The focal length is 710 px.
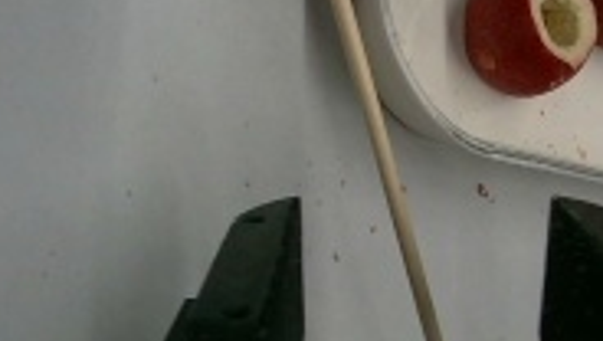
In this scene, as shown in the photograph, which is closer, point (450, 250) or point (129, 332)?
point (129, 332)

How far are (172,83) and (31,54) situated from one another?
0.023 metres

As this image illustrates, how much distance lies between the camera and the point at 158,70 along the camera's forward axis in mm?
129

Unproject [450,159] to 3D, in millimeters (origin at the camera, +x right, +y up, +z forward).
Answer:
(35, 3, 164)

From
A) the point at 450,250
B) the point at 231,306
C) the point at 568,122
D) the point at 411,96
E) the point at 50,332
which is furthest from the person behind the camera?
the point at 568,122

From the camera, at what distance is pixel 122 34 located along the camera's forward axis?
0.413 ft

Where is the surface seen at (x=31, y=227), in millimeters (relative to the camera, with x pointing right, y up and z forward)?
(-41, -9, 113)

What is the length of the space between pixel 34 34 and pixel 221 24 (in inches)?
1.32

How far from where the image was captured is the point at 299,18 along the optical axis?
146 millimetres

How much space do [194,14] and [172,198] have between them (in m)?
0.034

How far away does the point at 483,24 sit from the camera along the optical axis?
0.158 m

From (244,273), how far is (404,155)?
3.26 inches

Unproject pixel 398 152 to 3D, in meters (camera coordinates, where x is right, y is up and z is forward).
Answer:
(0.021, 0.004, 0.155)

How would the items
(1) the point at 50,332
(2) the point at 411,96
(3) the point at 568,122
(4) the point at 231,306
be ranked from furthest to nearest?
(3) the point at 568,122
(2) the point at 411,96
(1) the point at 50,332
(4) the point at 231,306

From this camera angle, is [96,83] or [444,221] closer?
[96,83]

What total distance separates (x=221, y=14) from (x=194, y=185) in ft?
0.108

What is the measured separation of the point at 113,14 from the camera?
0.412 ft

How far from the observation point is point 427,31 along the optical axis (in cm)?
16.1

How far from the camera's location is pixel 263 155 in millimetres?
137

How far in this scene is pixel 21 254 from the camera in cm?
11.2

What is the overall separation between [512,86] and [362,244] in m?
0.053

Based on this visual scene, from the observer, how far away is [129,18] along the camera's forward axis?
0.127 m
